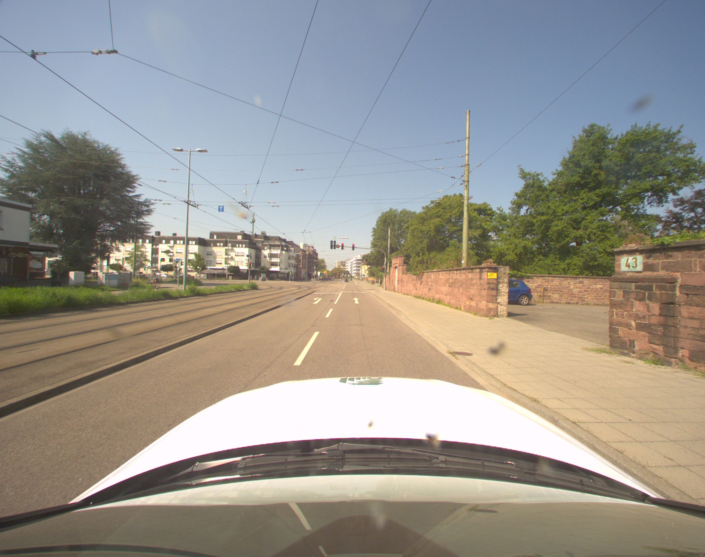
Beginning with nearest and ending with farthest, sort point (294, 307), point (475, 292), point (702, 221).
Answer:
point (475, 292) < point (294, 307) < point (702, 221)

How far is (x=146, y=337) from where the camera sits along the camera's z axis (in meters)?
6.40

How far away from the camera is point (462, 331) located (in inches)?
291

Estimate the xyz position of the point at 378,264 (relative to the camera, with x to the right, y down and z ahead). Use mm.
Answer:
(3857, -2262, 48766)

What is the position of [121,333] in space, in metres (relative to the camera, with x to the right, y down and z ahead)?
(-6.02, 1.43, 6.72)

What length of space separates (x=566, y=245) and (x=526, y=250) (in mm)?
3357

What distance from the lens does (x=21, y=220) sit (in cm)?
2241

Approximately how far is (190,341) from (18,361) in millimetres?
2613

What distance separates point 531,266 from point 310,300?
947 inches

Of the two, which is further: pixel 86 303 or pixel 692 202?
pixel 692 202

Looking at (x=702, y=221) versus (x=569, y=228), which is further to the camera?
(x=702, y=221)

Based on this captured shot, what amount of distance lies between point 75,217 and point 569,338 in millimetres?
45787

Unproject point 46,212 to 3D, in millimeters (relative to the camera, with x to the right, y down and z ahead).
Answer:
(-34851, -7089, 29521)

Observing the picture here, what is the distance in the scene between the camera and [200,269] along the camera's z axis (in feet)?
234

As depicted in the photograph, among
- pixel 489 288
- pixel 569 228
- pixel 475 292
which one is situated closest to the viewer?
pixel 489 288

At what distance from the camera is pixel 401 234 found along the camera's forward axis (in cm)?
4668

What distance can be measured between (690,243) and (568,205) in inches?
1045

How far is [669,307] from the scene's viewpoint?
4.40 meters

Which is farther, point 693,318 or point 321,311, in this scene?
point 321,311

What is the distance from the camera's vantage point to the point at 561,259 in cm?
2555

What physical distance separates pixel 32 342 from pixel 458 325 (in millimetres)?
10696

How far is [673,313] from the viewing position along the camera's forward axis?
439 cm

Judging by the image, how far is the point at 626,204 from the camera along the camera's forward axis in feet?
72.8
